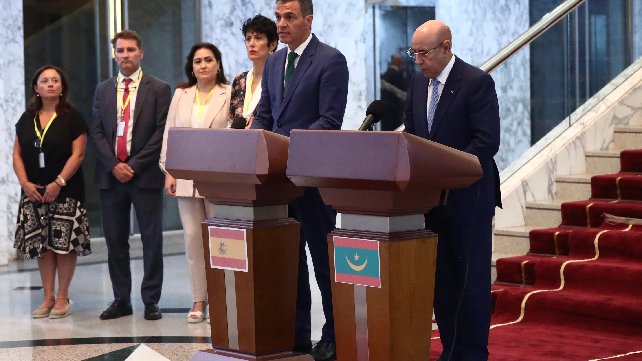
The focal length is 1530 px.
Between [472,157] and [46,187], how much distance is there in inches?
209

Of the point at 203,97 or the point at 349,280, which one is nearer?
the point at 349,280

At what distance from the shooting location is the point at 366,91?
53.5ft

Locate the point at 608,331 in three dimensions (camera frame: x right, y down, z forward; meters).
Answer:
(1.46, 0.77, 7.76)

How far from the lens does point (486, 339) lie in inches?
238

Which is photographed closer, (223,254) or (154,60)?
(223,254)

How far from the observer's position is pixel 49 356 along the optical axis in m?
7.76

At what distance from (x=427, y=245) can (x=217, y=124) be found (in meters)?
4.57

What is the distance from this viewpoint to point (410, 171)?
4336 mm

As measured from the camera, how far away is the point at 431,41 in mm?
5887

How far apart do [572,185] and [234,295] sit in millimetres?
5253

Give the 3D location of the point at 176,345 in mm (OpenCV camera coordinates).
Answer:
(-761, 870, 8031)

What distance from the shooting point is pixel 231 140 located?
526 centimetres

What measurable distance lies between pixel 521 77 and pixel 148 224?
9.84ft

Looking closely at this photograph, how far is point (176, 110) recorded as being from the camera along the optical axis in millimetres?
9469

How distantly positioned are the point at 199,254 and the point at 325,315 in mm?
2833

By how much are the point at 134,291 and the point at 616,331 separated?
15.2 feet

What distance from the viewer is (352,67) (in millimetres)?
15750

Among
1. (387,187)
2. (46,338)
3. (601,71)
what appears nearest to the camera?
(387,187)

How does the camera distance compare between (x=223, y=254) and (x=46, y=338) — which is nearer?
(x=223, y=254)

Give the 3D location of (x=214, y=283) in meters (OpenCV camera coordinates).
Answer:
(-0.39, 0.37, 5.54)

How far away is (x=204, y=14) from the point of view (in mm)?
16328

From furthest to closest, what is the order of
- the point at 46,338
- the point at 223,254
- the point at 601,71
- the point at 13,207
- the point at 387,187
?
the point at 13,207 → the point at 601,71 → the point at 46,338 → the point at 223,254 → the point at 387,187
